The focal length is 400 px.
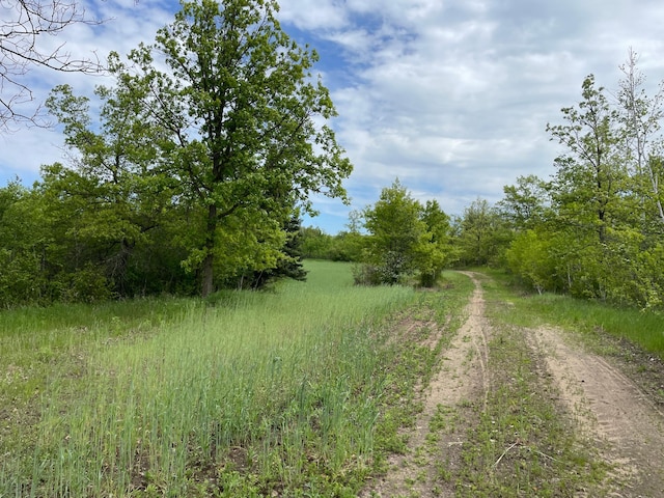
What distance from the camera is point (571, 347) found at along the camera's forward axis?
367 inches

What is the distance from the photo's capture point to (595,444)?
4.49m

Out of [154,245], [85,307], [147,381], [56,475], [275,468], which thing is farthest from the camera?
[154,245]

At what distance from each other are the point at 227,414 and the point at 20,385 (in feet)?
10.8

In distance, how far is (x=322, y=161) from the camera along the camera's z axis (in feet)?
46.2

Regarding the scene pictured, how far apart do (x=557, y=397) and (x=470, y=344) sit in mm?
3158

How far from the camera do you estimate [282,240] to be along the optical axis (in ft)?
56.0

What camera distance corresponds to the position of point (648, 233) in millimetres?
10297

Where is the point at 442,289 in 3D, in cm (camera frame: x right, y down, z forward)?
(743, 276, 2723)

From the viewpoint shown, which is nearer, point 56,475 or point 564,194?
point 56,475

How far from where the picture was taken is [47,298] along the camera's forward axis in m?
15.3

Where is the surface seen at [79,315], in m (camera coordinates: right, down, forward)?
(-6.88, 1.82, 11.03)

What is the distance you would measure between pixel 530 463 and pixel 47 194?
684 inches

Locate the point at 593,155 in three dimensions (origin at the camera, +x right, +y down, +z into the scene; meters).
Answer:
(11.65, -4.17, 18.00)

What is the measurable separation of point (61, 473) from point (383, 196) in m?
24.9

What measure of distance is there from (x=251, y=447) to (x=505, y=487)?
230cm

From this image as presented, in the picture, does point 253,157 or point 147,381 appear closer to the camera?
point 147,381

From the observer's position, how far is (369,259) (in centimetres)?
2677

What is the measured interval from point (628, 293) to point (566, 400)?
782 centimetres

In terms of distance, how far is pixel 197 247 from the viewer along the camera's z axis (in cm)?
1434

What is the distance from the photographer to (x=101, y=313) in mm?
11461

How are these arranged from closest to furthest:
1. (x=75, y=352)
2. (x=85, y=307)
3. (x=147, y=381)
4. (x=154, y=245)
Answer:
1. (x=147, y=381)
2. (x=75, y=352)
3. (x=85, y=307)
4. (x=154, y=245)

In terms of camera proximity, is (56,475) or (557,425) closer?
(56,475)
